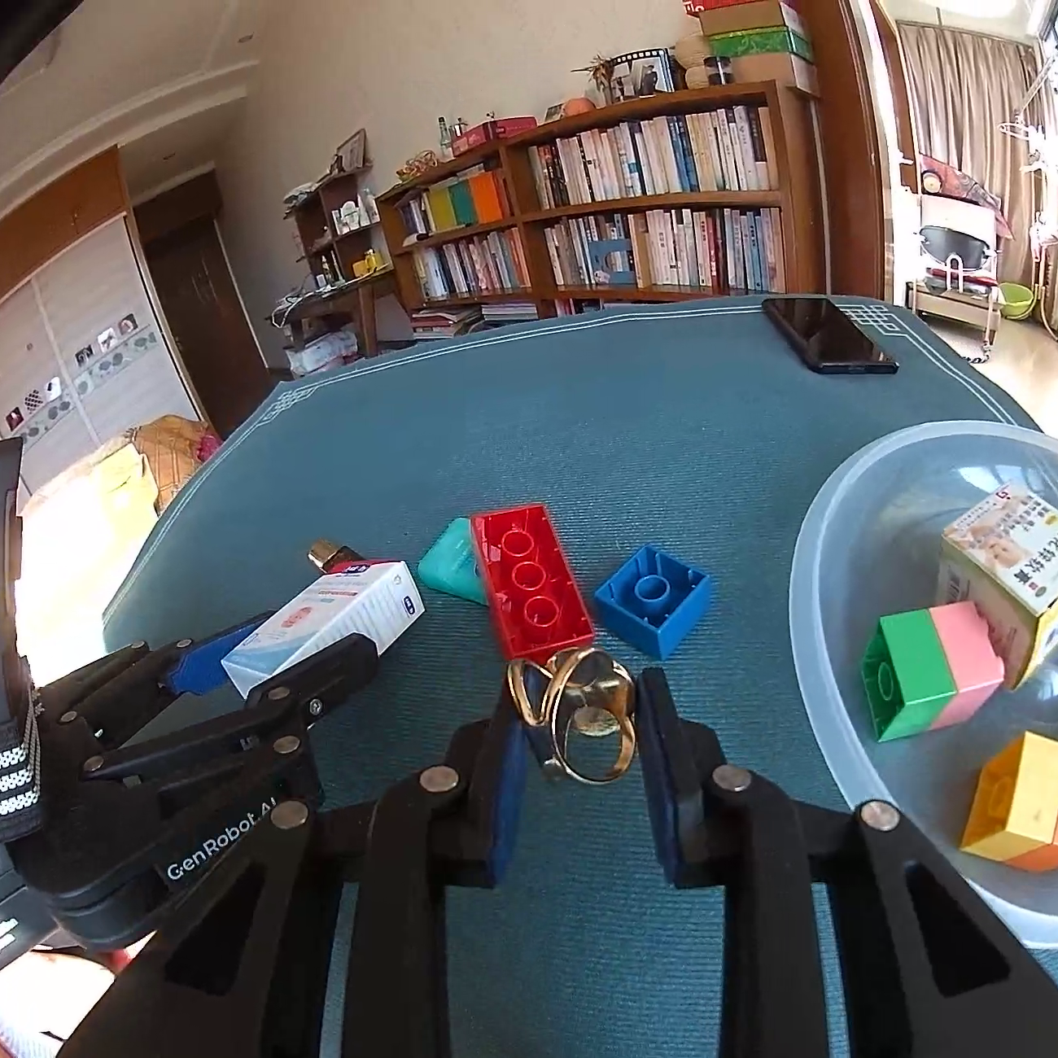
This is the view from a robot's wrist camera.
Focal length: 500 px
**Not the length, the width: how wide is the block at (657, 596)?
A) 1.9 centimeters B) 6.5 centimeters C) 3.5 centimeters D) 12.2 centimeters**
C)

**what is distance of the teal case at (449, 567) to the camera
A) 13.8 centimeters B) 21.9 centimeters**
B)

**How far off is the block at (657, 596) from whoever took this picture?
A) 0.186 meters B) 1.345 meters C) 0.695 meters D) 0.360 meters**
A)

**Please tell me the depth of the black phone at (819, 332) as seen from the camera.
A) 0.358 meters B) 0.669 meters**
A)

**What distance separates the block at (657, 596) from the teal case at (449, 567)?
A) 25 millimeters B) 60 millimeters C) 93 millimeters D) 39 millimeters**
C)

